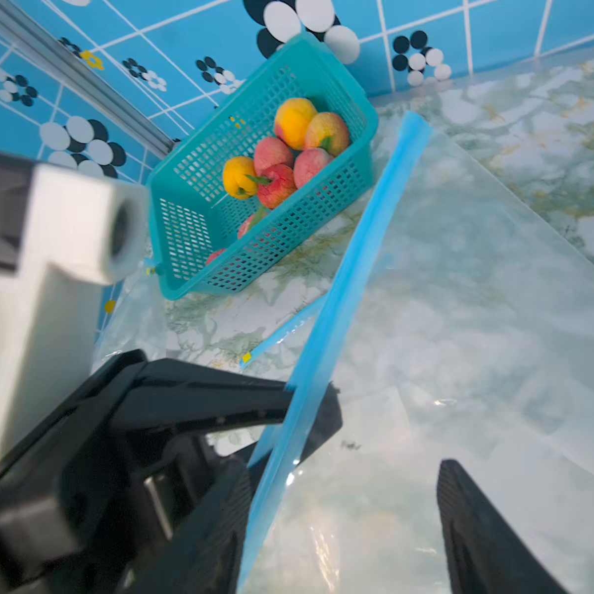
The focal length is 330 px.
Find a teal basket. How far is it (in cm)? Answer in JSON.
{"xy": [197, 217], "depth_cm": 60.2}
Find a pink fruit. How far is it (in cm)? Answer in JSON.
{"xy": [313, 159], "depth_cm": 45.6}
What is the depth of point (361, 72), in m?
0.522
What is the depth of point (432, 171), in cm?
44.7
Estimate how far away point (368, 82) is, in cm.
53.5
